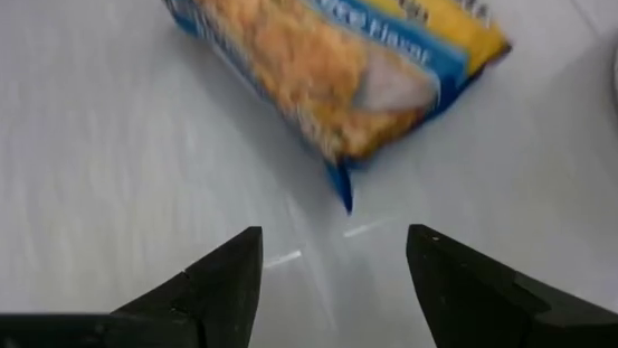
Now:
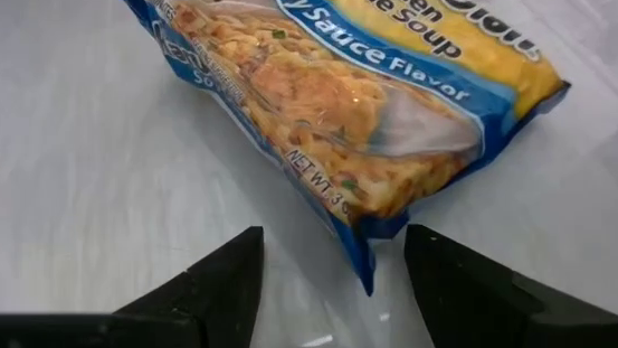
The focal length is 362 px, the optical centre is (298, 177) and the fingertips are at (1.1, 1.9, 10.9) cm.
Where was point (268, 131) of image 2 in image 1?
[273, 91]
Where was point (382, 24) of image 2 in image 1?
out of view
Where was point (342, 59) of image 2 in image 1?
[330, 22]
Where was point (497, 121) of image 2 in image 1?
[452, 79]
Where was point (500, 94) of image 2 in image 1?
[455, 56]
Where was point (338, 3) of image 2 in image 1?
out of view
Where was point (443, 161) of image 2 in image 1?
[406, 114]
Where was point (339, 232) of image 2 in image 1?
[328, 170]
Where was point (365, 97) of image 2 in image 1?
[350, 61]
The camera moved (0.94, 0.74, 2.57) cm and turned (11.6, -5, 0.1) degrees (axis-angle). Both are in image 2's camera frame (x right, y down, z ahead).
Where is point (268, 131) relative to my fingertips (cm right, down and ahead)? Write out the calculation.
In image 1: (273, 91)
Lens distortion: small
With the camera's turn undone = (273, 91) rotated by (-11.6, 5, -0.1) degrees = (305, 166)
Disparity in x = 305 - 268 = 37 px
Pixels from centre = 305 - 298 = 7 px
Depth = (focal length × move right - pixels from centre × move ahead) / disparity = (362 × 0.94 - 7 × 2.57) / 37 = (340.28 - 17.99) / 37 = 322.29 / 37 = 8.7 cm
Right of the camera = (x - centre x) × depth / focal length = (268 - 298) × 8.7 / 362 = -0.7 cm
Down from the camera = (y - centre y) × depth / focal length = (131 - 177) × 8.7 / 362 = -1.1 cm
From the fingertips = (right, down, depth) - fingertips = (-0.7, -1.1, 8.7) - (1.1, 1.9, 10.9) = (-1.8, -3.0, -2.2) cm
Would closing now pinch that exact spot? no
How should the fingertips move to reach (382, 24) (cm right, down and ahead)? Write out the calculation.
In image 1: out of view, so can't triangulate
Depth by eye ≈ 11.9 cm
Right of the camera = (x - centre x) × depth / focal length = (382 - 298) × 11.9 / 362 = 2.8 cm
Down from the camera = (y - centre y) × depth / focal length = (24 - 177) × 11.9 / 362 = -5.0 cm
From the fingertips = (right, down, depth) - fingertips = (2.8, -5.0, 11.9) - (1.1, 1.9, 10.9) = (1.7, -6.9, 1.0) cm
Would closing now pinch that exact spot? no
